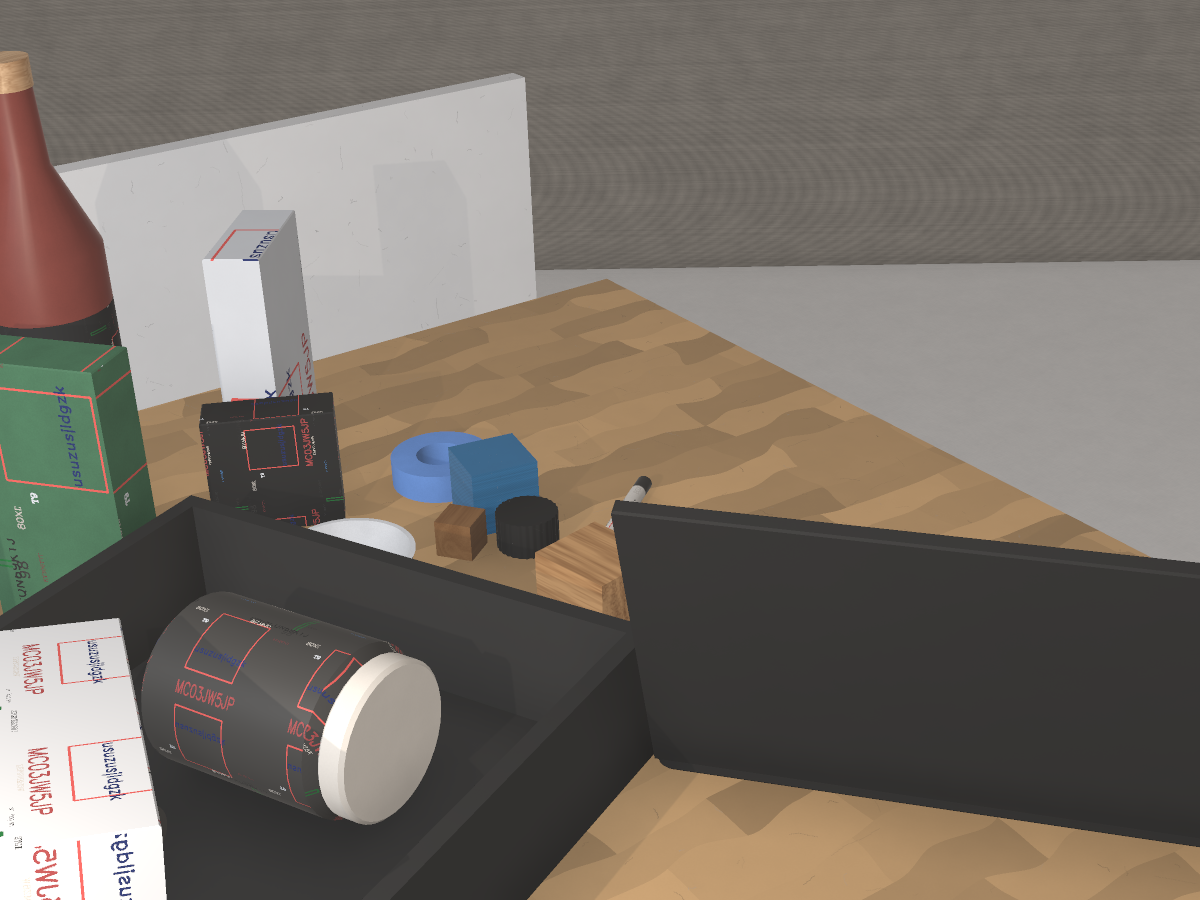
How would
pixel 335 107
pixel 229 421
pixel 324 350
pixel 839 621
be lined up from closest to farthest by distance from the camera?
1. pixel 839 621
2. pixel 229 421
3. pixel 324 350
4. pixel 335 107

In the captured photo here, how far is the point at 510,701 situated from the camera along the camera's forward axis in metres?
0.894

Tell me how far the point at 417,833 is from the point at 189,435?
0.485 meters

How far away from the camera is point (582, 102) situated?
3.817 m

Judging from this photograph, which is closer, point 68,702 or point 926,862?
point 68,702

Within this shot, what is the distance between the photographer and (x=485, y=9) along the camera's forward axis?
3.730 meters

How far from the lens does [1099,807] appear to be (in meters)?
0.787

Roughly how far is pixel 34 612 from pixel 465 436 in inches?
14.00

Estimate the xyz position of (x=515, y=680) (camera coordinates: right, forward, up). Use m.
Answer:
(-0.044, 0.885, -0.120)

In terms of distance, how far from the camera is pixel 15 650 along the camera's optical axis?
739 millimetres

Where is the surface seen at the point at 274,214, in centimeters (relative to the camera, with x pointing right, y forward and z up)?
(-21.2, 110.8, 15.3)

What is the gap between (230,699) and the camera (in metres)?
0.797

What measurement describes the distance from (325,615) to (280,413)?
0.168 metres

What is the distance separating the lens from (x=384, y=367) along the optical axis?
4.273ft

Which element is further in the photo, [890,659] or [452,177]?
[452,177]

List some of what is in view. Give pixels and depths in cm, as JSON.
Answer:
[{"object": "cap", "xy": [526, 526], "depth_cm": 103.2}]

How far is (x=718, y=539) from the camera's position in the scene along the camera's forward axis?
712 millimetres

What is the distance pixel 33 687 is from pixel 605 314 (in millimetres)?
749
